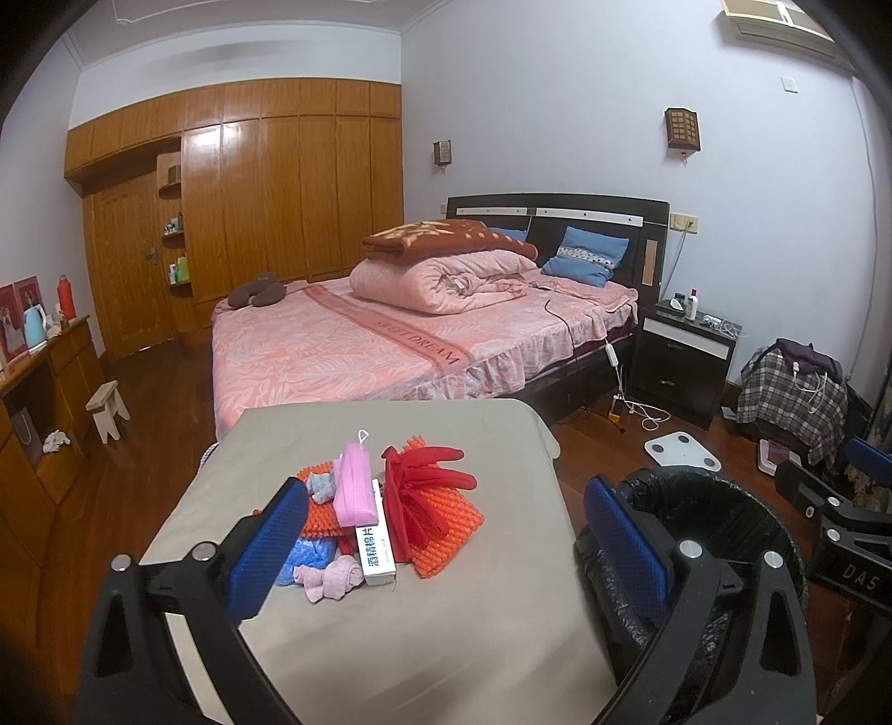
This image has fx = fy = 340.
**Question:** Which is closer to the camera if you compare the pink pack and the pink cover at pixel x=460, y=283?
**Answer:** The pink pack, by the look of it.

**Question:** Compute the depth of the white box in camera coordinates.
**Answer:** 28.4 cm from the camera.

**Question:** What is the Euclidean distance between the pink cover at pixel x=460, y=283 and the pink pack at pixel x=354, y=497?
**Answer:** 113.3 cm or so.

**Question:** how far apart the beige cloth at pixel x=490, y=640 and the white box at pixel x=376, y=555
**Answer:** Approximately 13.7 cm.

